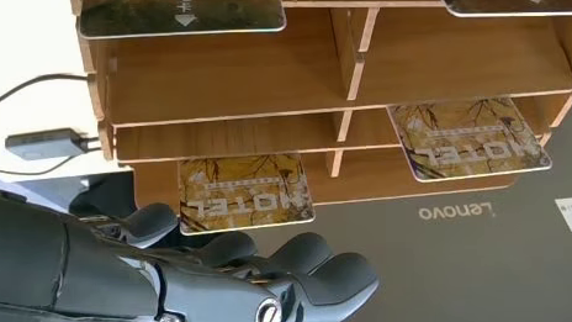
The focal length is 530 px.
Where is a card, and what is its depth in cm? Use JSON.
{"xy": [243, 193], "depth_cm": 21.6}
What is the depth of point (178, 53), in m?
0.221
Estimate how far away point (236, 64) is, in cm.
22.0
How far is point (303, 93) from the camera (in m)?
0.215
